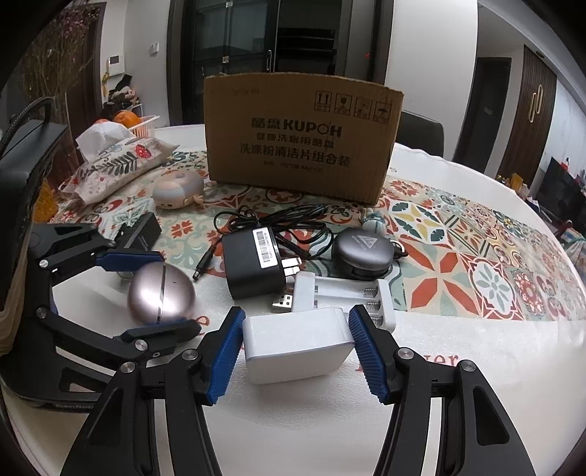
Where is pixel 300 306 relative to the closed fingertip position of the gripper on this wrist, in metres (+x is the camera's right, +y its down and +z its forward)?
(0.002, -0.001, 0.015)

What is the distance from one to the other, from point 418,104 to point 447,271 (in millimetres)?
1385

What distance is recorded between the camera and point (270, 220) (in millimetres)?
193

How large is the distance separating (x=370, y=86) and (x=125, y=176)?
0.371 metres

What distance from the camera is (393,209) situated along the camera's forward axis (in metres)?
0.277

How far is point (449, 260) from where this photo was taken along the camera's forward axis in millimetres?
211

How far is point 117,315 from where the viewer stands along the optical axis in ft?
0.448

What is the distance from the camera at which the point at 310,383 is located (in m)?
0.122

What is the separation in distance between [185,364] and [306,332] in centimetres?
5.5

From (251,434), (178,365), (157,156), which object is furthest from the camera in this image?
(157,156)

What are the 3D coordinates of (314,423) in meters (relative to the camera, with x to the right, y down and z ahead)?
(0.011, 0.099, 0.103)

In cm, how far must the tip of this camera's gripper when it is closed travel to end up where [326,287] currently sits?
4.7

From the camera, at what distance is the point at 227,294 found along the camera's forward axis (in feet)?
0.543

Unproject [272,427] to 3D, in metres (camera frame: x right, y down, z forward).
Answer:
(-0.014, 0.100, 0.100)

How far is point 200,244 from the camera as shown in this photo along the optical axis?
203 mm

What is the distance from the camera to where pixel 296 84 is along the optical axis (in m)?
0.183

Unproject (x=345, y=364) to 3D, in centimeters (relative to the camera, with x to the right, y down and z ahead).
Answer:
(3.2, 7.3, 13.2)

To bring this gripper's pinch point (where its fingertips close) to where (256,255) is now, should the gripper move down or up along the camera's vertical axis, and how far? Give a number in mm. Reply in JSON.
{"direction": "up", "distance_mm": 34}

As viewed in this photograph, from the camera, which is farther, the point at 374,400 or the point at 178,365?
the point at 374,400

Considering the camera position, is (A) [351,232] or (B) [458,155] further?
(B) [458,155]

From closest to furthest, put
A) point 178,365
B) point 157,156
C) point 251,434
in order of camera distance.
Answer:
point 178,365 → point 251,434 → point 157,156

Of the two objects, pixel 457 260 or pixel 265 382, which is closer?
pixel 265 382

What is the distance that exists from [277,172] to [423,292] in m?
0.209

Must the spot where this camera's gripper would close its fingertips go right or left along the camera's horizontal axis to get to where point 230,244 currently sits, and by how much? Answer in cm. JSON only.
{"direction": "left", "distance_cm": 5.0}

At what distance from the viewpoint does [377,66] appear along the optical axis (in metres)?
0.937

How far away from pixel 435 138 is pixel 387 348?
86.9cm

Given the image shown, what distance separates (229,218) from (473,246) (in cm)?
31.1
